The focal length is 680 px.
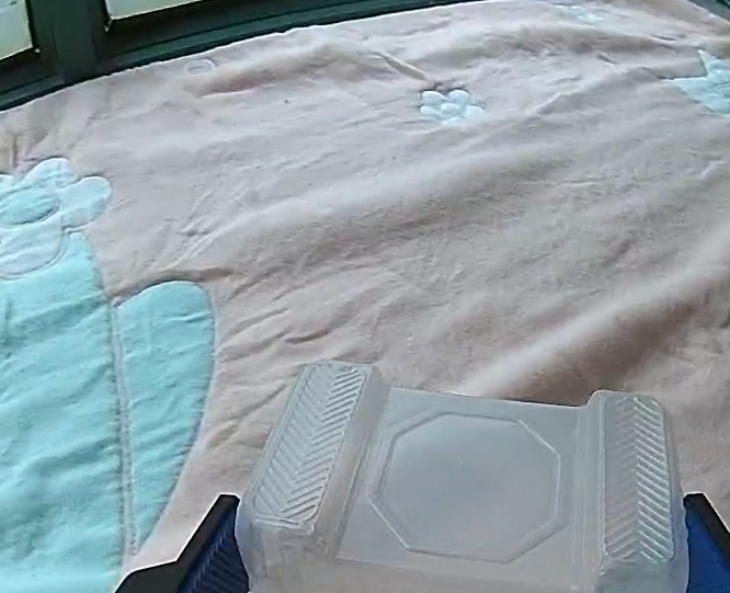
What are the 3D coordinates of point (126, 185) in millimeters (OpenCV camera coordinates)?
(-130, -60, 347)

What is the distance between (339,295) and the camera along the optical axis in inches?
11.54

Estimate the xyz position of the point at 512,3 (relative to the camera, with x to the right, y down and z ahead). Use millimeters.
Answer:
(119, -252, 529)

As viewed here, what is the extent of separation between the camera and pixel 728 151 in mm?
387

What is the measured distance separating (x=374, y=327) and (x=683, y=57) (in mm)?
390

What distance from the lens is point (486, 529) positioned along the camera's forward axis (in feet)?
0.32

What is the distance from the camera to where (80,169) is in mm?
357

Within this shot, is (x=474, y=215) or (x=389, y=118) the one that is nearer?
(x=474, y=215)

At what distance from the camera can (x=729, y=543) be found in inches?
3.42

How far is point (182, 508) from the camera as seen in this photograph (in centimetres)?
22.4

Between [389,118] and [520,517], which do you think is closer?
[520,517]

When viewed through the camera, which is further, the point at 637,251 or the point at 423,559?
the point at 637,251

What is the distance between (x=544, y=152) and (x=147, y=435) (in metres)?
0.26

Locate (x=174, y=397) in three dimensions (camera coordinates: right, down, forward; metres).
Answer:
(-0.076, 0.039, 0.257)

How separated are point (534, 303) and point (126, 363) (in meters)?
0.18

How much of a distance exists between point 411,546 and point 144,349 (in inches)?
7.98

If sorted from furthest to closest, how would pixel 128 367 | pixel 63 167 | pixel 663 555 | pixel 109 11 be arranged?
1. pixel 109 11
2. pixel 63 167
3. pixel 128 367
4. pixel 663 555

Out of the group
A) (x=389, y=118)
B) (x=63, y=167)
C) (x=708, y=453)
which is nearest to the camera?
(x=708, y=453)

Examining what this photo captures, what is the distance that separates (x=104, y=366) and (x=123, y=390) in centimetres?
1.6

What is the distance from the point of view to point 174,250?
311 millimetres

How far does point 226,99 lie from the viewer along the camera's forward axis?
0.41 metres

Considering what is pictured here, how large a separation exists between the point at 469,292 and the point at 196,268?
124 millimetres

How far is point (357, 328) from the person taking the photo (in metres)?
0.28
